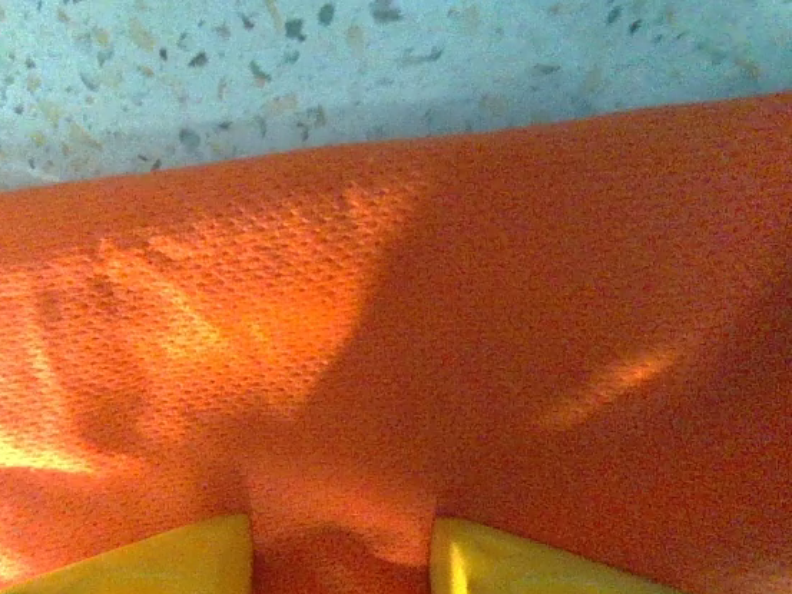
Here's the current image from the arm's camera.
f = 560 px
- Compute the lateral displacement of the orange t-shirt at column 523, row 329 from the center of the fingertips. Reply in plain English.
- In the left-right direction, the orange t-shirt at column 523, row 329 is displaced from the claw by 24 mm to the right.
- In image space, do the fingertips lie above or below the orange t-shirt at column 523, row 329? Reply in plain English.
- In the photo, the fingertips are below the orange t-shirt at column 523, row 329.
